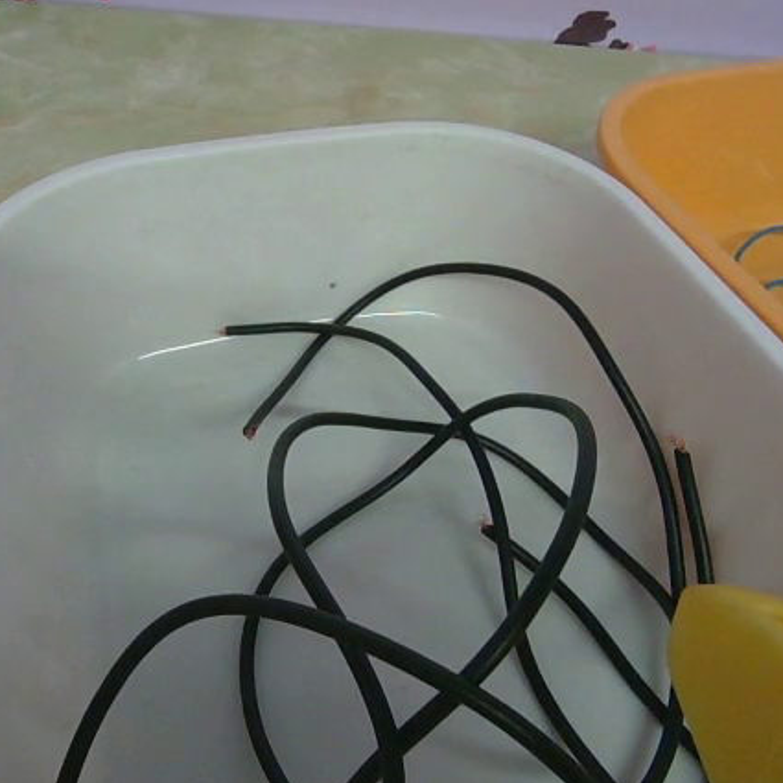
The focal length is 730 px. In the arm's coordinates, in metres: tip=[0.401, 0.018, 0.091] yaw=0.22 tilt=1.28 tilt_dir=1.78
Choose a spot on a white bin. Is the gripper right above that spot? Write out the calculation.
White bin: pixel (63, 295)
Going straight down, the gripper lands at: (292, 744)
Error right in the image ≈ -0.058 m
Error up in the image ≈ 0.083 m
Image right, in the arm's axes = (cos(yaw), sin(yaw)) = (cos(0.22), sin(0.22)) = (0.976, 0.218)
Image up, in the arm's axes = (-sin(yaw), cos(yaw)) = (-0.218, 0.976)
Move = error right × image right + error up × image up = -0.058 × (0.976, 0.218) + 0.083 × (-0.218, 0.976) = (-0.075, 0.068) m
New position = tip + move = (0.401, 0.018) + (-0.075, 0.068) = (0.326, 0.086) m
Distance to move = √((-0.075)² + 0.068²) = 0.101 m
Lined up (within 0.02 m)? 0.101 ≥ 0.02, so no
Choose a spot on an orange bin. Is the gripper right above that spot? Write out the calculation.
Orange bin: pixel (763, 129)
Going straight down, the gripper lands at: (292, 744)
Error right in the image ≈ 0.153 m
Error up in the image ≈ 0.181 m
Image right, in the arm's axes = (cos(yaw), sin(yaw)) = (cos(0.22), sin(0.22)) = (0.976, 0.218)
Image up, in the arm's axes = (-sin(yaw), cos(yaw)) = (-0.218, 0.976)
Move = error right × image right + error up × image up = 0.153 × (0.976, 0.218) + 0.181 × (-0.218, 0.976) = (0.110, 0.210) m
New position = tip + move = (0.401, 0.018) + (0.110, 0.210) = (0.511, 0.228) m
Distance to move = √(0.110² + 0.210²) = 0.237 m
Lined up (within 0.02 m)? 0.237 ≥ 0.02, so no
